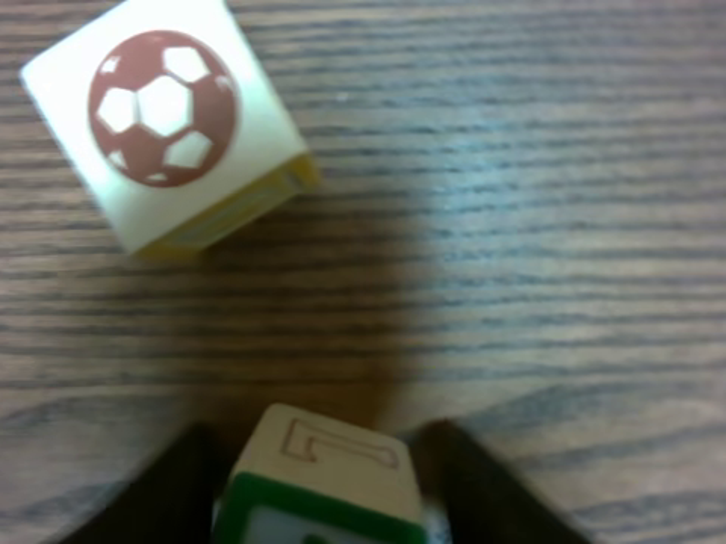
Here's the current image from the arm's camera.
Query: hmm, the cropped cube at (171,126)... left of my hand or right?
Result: Pretty sure it's left.
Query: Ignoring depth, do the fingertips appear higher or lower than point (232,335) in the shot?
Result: In the shot, the fingertips appear lower than point (232,335).
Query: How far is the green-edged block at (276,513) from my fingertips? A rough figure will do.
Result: Approximately 0.03 m.
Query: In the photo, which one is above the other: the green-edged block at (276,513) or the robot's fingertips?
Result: In the photo, the robot's fingertips are above the green-edged block at (276,513).
